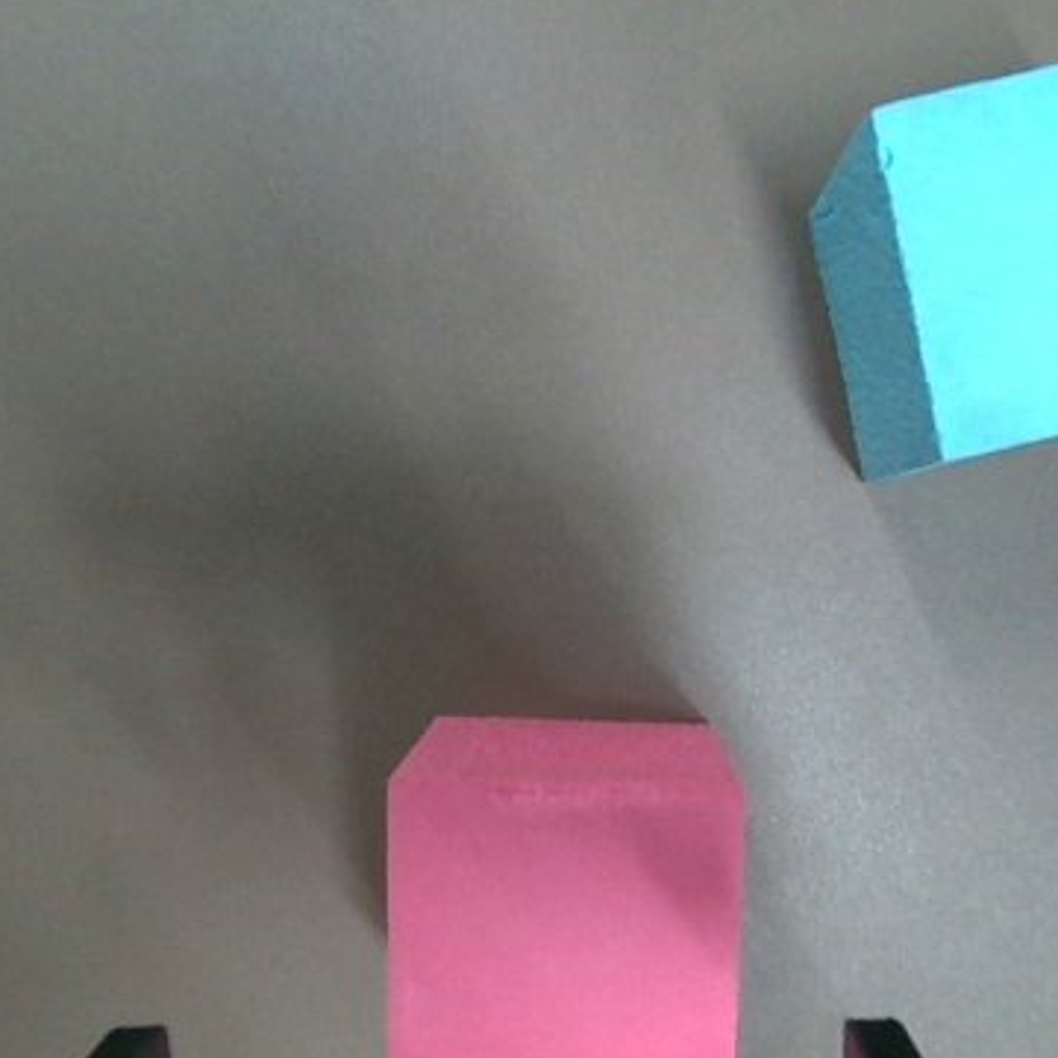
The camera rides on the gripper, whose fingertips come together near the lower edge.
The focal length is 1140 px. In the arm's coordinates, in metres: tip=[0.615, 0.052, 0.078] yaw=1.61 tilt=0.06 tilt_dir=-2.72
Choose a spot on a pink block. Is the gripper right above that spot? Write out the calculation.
Pink block: pixel (562, 850)
Going straight down, the gripper lands at: (521, 971)
Error right in the picture ≈ 0.007 m
Error up in the picture ≈ 0.020 m
Picture right, in the arm's axes = (cos(yaw), sin(yaw)) = (cos(1.61), sin(1.61)) = (-0.039, 0.999)
Picture up, in the arm's axes = (-sin(yaw), cos(yaw)) = (-0.999, -0.039)
Move = error right · picture right + error up · picture up = 0.007 · (-0.039, 0.999) + 0.020 · (-0.999, -0.039) = (-0.020, 0.006) m
Goal = tip + move = (0.615, 0.052) + (-0.020, 0.006) = (0.595, 0.058) m
Length of the move = √((-0.020)² + 0.006²) = 0.021 m
Lined up (within 0.02 m)? 0.021 ≥ 0.02, so no
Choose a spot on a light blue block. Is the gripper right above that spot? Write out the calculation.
Light blue block: pixel (1053, 242)
Going straight down, the gripper lands at: (521, 971)
Error right in the picture ≈ 0.088 m
Error up in the picture ≈ 0.119 m
Picture right, in the arm's axes = (cos(yaw), sin(yaw)) = (cos(1.61), sin(1.61)) = (-0.039, 0.999)
Picture up, in the arm's axes = (-sin(yaw), cos(yaw)) = (-0.999, -0.039)
Move = error right · picture right + error up · picture up = 0.088 · (-0.039, 0.999) + 0.119 · (-0.999, -0.039) = (-0.122, 0.083) m
Goal = tip + move = (0.615, 0.052) + (-0.122, 0.083) = (0.493, 0.135) m
Length of the move = √((-0.122)² + 0.083²) = 0.148 m
Lined up (within 0.02 m)? 0.148 ≥ 0.02, so no
